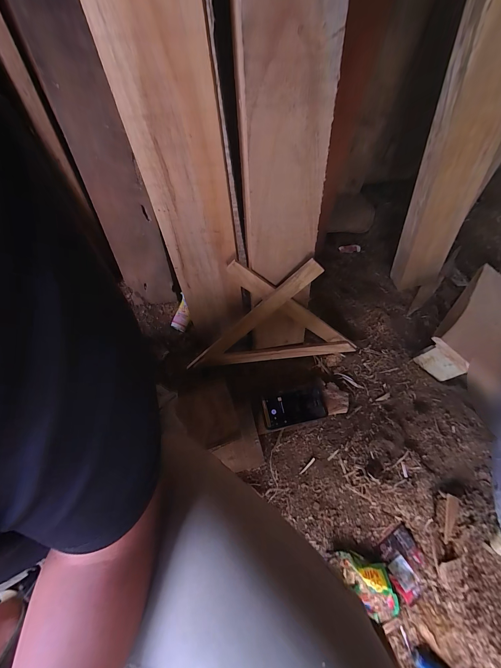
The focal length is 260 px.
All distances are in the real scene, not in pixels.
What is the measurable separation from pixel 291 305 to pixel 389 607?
585mm

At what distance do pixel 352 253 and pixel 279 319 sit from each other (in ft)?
1.366

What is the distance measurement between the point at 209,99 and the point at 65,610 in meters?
0.502

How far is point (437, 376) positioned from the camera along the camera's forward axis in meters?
0.672

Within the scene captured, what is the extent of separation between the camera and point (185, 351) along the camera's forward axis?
68.4 centimetres

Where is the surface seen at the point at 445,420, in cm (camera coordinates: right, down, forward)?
(47.3, 21.1, 64.2)

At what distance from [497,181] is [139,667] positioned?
1.485 m

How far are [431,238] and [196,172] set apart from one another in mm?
581

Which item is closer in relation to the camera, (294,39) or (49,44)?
(294,39)

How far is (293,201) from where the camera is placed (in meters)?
0.404

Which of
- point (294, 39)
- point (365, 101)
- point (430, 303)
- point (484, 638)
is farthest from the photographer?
point (430, 303)

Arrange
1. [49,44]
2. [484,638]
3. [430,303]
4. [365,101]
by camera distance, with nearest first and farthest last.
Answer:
[49,44] < [484,638] < [365,101] < [430,303]

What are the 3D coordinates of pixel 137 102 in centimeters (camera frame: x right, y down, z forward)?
(-13.9, -28.3, 32.3)

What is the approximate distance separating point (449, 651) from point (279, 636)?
0.552 m

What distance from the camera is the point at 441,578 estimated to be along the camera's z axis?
49.4 cm

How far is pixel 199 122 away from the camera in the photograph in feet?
1.094

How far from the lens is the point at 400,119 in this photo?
72.9 centimetres

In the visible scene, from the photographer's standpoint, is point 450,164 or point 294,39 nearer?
point 294,39

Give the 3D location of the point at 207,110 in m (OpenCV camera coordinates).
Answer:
(-0.053, -0.276, 0.327)

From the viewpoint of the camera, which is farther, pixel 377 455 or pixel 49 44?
pixel 377 455

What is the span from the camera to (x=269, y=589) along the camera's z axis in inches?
7.90

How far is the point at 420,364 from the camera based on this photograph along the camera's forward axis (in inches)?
27.03

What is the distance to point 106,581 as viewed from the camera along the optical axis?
0.194 m
